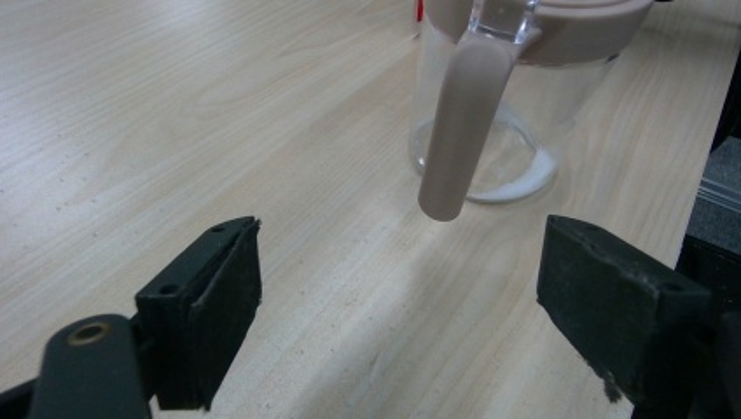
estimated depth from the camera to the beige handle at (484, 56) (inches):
4.3
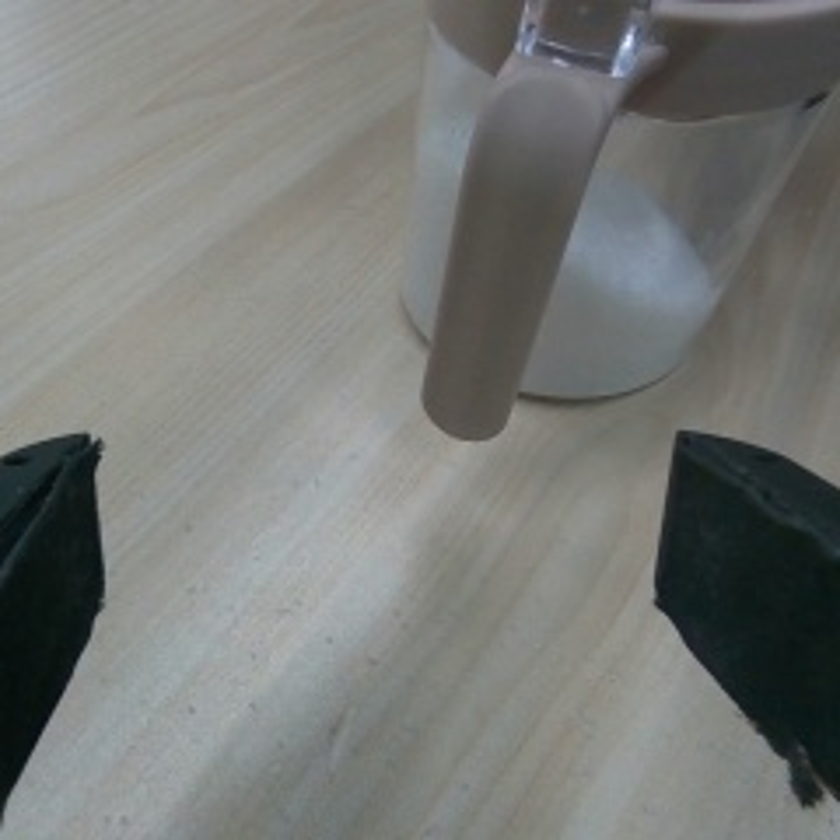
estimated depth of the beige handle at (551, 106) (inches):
4.2
